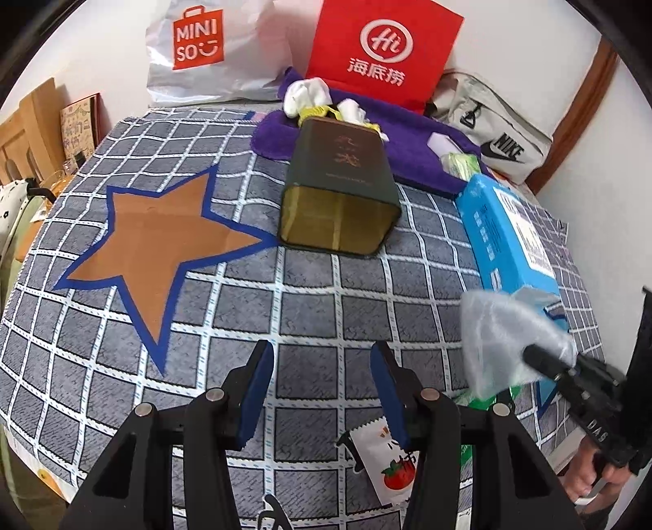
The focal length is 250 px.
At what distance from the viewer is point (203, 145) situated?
0.783ft

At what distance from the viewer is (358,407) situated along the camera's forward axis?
143 millimetres

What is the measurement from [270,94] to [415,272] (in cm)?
35.0

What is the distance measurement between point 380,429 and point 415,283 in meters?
0.121

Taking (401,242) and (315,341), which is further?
(401,242)

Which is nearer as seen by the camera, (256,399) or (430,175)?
(256,399)

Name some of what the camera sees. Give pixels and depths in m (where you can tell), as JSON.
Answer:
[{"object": "red bag", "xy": [383, 53]}, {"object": "Miniso bag", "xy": [200, 45]}, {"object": "purple towel", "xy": [408, 143], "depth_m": 0.340}, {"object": "Nike pouch", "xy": [497, 131], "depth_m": 0.342}, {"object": "dark tin box", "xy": [338, 192], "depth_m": 0.146}]

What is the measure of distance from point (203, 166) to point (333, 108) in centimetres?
17.7

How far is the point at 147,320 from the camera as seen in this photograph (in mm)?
137

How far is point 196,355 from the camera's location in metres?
0.136

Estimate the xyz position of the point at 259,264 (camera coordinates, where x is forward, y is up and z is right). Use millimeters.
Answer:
(178, 14, -45)

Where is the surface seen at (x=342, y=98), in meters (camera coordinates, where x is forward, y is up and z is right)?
(0.340, 0.315, 0.035)

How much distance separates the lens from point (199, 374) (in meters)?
0.131

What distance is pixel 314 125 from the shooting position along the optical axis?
0.619 feet

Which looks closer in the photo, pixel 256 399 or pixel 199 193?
pixel 256 399

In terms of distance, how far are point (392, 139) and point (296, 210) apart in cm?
27.7

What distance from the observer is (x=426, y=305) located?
0.194 meters

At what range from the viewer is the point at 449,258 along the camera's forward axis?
228mm
